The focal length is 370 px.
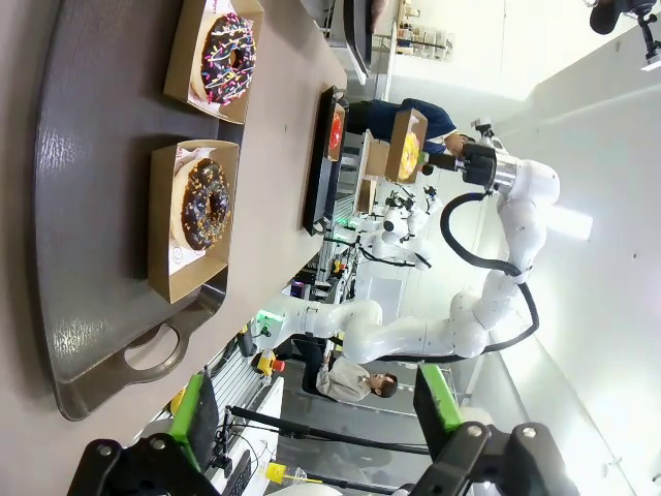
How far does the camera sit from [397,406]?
14.291 feet

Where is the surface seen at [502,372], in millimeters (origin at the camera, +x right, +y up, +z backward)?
(1986, -1300, -3713)

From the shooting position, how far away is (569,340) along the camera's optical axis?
2.548 metres

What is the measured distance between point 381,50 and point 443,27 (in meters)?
0.943

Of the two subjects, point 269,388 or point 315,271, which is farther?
point 315,271

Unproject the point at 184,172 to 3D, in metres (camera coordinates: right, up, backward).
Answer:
(-0.130, 0.078, -0.326)

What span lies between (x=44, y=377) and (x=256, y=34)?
0.408 metres

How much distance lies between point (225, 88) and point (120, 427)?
35.1 centimetres

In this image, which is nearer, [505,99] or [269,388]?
[269,388]

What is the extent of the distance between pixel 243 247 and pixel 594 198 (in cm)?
297.4

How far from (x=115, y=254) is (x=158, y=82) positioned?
6.09 inches

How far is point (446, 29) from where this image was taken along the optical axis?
383.9 centimetres

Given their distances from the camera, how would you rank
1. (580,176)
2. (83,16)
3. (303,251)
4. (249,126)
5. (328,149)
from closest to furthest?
(83,16)
(249,126)
(328,149)
(303,251)
(580,176)

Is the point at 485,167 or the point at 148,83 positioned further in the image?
the point at 485,167

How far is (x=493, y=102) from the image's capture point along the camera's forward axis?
13.551 feet

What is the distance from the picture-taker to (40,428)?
0.201 meters

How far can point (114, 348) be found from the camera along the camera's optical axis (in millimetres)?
297

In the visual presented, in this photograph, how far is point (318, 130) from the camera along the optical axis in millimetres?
901

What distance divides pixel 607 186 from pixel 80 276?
10.268 ft

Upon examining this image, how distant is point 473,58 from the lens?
3.890 m

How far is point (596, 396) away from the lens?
1978 millimetres

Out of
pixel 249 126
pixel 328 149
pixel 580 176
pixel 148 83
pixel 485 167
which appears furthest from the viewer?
pixel 580 176

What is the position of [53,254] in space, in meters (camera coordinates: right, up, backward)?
(-0.187, 0.001, -0.211)
